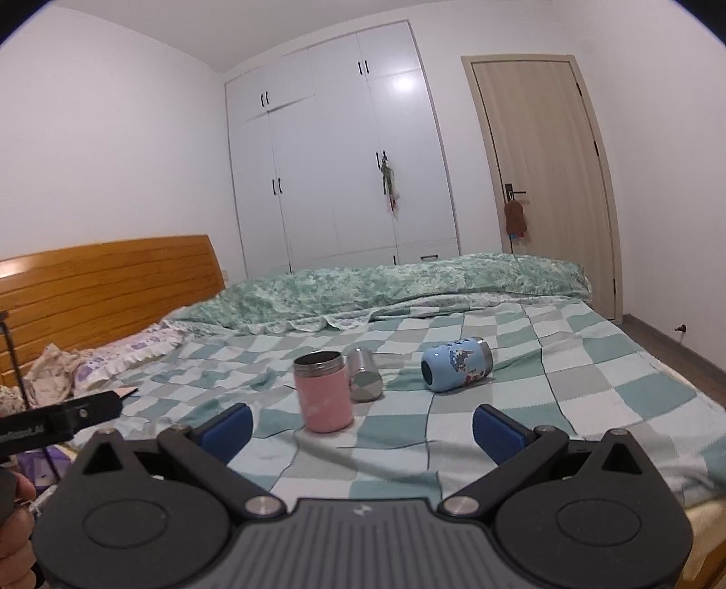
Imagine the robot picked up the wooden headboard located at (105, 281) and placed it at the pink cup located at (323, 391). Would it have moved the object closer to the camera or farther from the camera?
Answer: closer
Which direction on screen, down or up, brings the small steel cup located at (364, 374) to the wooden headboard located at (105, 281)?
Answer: up
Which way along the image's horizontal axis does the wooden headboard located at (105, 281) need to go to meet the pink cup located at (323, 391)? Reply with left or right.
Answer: right
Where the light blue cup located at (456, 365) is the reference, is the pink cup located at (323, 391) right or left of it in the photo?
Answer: left
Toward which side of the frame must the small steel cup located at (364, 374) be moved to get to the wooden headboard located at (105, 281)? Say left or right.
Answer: left
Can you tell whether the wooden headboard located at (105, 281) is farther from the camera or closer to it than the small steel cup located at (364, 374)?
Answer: farther
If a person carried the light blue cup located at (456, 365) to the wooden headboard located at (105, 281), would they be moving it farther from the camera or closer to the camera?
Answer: farther
